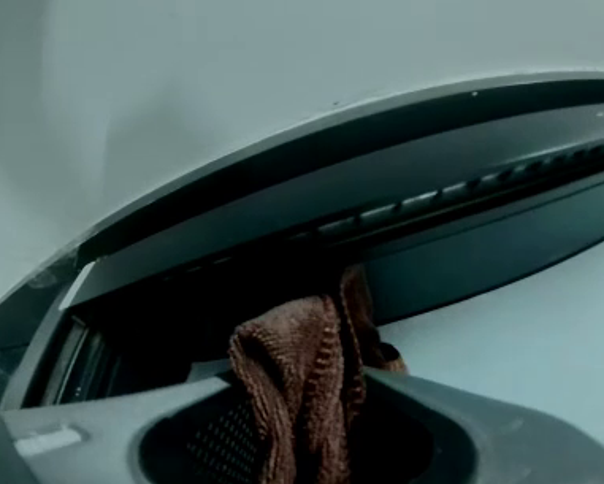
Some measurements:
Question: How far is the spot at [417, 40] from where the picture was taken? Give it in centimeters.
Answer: 10.9 cm

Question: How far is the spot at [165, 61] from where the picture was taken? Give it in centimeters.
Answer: 11.6 cm

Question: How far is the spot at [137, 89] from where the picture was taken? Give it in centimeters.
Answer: 12.5 cm

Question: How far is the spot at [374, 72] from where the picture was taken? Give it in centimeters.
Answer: 12.3 cm

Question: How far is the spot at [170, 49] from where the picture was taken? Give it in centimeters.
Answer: 11.2 cm

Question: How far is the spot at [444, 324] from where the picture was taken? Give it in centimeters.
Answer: 11.8 cm

